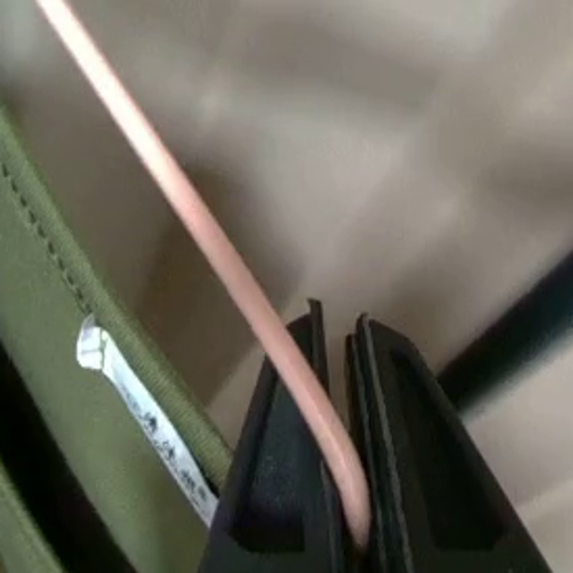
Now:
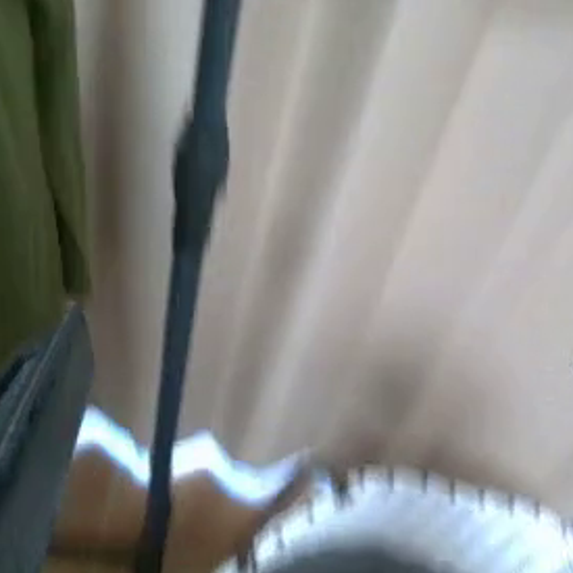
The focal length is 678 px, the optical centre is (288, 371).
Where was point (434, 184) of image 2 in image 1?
[513, 413]
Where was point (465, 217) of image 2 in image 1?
[532, 443]
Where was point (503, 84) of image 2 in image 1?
out of view
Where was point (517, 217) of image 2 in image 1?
out of view
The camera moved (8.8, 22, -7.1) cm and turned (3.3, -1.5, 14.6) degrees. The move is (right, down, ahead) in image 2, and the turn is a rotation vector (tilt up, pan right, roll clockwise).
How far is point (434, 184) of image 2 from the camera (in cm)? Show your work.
Same point in image 1: (513, 413)
Lens distortion: small
Without the rotation = (513, 413) rotated by (-3.3, 1.5, -14.6) degrees = (542, 391)
Parallax in y = 391 - 184 = 207 px
Pixels from centre = 391 - 371 = 20 px
Depth = (focal length * move down - pixels from centre * move ahead) / parallax = (678 * 22 - 20 * (-7.1)) / 207 = (14916 - (-142)) / 207 = 15058 / 207 = 72.7 cm
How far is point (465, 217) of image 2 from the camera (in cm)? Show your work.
Same point in image 1: (532, 443)
Lens distortion: small
Without the rotation = (532, 443) rotated by (-3.3, 1.5, -14.6) degrees = (569, 416)
Parallax in y = 416 - 217 = 199 px
Pixels from centre = 416 - 371 = 45 px
Depth = (focal length * move down - pixels from centre * move ahead) / parallax = (678 * 22 - 45 * (-7.1)) / 199 = (14916 - (-319.5)) / 199 = 15235.5 / 199 = 76.6 cm
